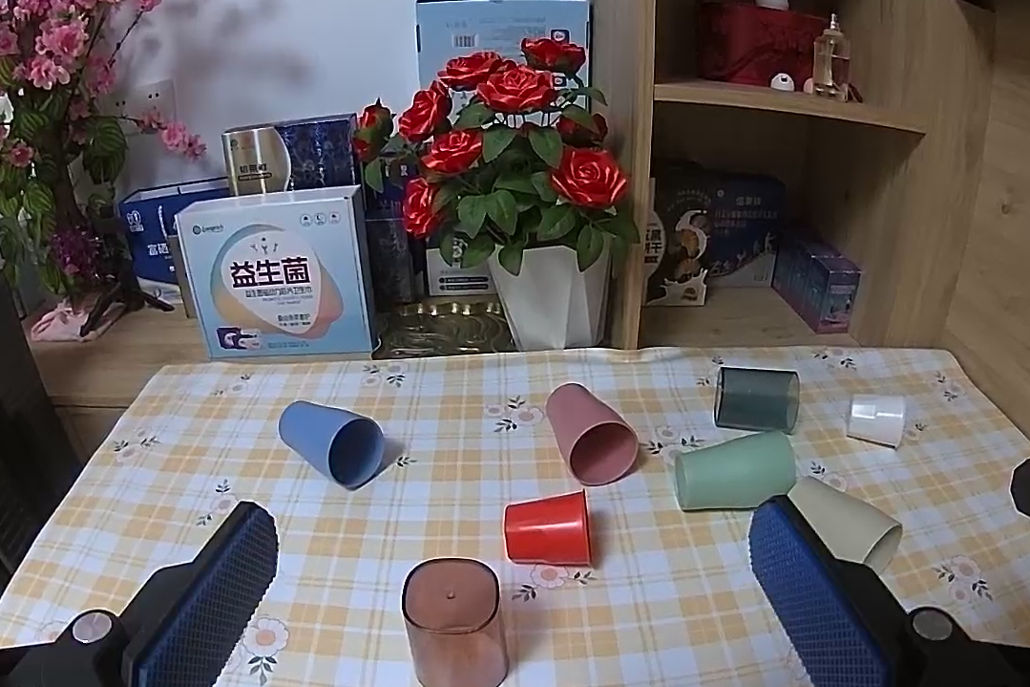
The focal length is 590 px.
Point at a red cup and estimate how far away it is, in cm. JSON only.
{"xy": [548, 528], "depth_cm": 43.5}
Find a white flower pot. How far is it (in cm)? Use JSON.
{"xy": [553, 305], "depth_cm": 72.3}
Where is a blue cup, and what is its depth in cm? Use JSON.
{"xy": [341, 442], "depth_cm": 55.8}
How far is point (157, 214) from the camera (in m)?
0.91
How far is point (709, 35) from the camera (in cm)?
78.1
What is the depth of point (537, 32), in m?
0.81
